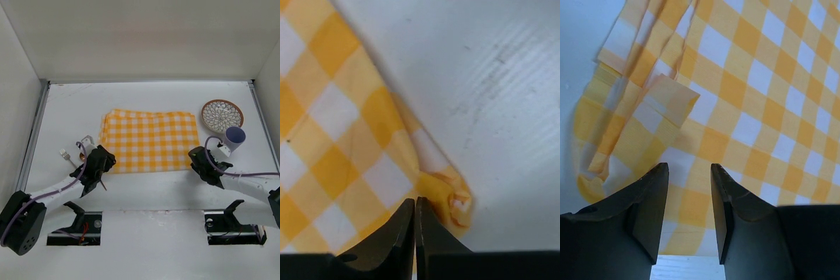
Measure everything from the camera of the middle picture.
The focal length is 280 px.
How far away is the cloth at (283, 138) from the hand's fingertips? roughly 97 mm
